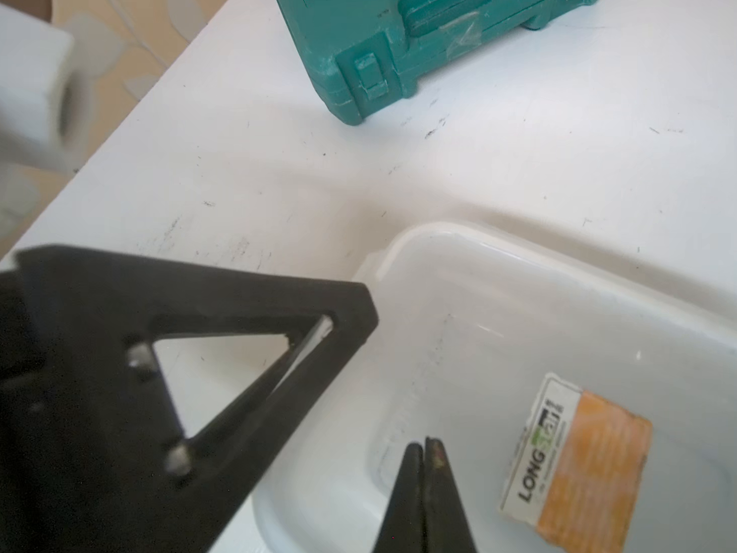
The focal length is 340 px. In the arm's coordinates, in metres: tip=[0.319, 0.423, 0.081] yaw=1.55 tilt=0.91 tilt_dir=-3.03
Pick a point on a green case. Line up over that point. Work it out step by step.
Green case: at (376, 28)
Spot straight below the gripper: (446, 455)
Gap right in the image: about -0.037 m
Gap up in the image: about 0.245 m
Image right, in the arm's axes = (cos(yaw), sin(yaw)) = (cos(1.55), sin(1.55)) = (0.021, 1.000)
Image up, in the arm's axes = (-sin(yaw), cos(yaw)) = (-1.000, 0.021)
Move = gap right * image right + gap up * image up = -0.037 * (0.021, 1.000) + 0.245 * (-1.000, 0.021) = (-0.246, -0.032) m
New position = tip + move = (0.319, 0.423) + (-0.246, -0.032) = (0.073, 0.391) m
Length of the move = sqrt((-0.246)^2 + (-0.032)^2) = 0.248 m
Already lined up (within 0.02 m)? 0.248 >= 0.02, so no
